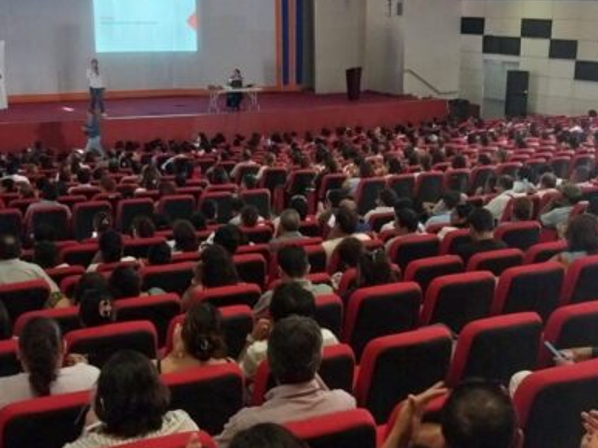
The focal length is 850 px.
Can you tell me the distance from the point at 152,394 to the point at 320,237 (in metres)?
4.53

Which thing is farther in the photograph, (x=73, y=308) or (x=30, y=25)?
(x=30, y=25)

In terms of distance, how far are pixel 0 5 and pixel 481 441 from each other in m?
19.9

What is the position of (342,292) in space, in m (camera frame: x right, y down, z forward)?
(0.25, 0.40, 4.88)

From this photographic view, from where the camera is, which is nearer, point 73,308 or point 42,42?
point 73,308

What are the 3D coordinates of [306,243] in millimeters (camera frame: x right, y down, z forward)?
(59, 142, 6145)

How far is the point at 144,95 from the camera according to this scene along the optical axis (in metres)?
21.3

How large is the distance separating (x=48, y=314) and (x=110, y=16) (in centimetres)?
1755

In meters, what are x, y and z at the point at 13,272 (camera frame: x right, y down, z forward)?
(-1.74, 0.30, 5.27)

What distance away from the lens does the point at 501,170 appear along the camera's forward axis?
9633mm

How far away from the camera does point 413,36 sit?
21.7 metres

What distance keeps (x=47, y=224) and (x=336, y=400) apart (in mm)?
4971

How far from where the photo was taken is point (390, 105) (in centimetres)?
1931

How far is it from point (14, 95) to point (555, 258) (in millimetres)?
17239

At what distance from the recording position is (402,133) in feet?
51.7

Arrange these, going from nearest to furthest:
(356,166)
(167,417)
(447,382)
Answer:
(167,417)
(447,382)
(356,166)

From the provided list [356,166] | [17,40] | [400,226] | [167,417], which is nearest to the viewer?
[167,417]

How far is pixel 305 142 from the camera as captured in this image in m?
15.5

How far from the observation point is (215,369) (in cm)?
314

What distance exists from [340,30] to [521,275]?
18.4 m

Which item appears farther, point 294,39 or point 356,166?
point 294,39

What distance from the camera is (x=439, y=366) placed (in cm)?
350

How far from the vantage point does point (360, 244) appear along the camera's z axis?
502cm
